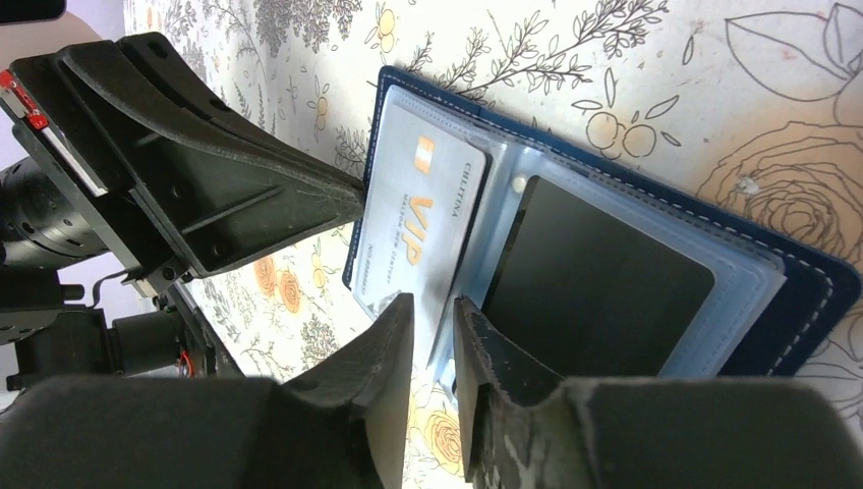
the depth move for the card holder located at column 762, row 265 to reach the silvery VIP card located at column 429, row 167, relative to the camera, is farther
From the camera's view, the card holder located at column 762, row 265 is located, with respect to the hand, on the right.
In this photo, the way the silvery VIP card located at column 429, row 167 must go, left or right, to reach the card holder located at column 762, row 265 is right.
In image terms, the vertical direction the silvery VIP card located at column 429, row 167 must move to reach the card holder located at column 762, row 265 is down.
